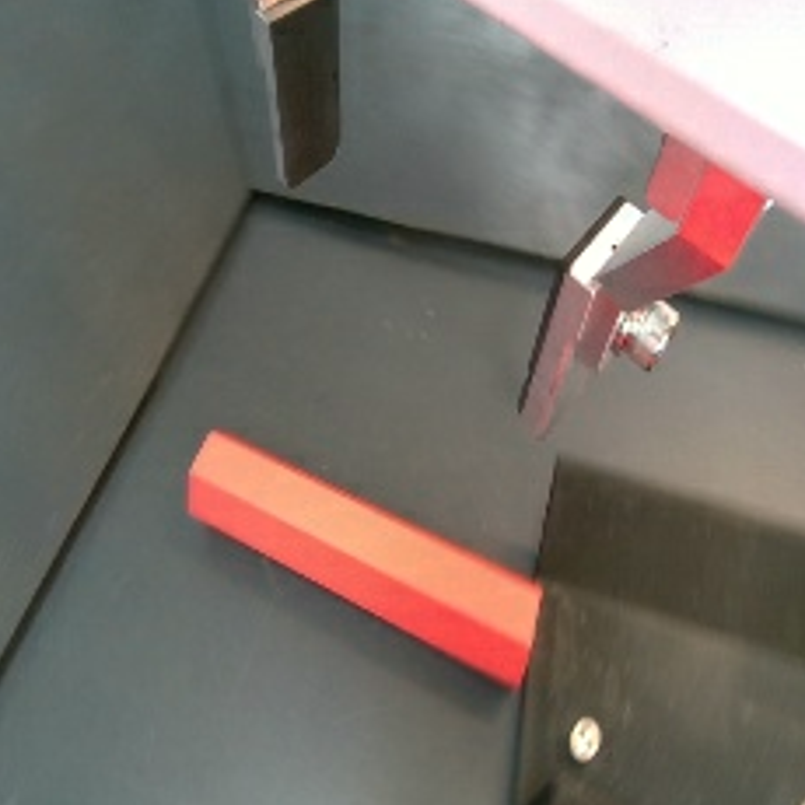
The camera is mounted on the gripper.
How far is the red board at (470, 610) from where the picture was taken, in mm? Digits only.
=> 205
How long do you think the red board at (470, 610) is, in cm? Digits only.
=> 15
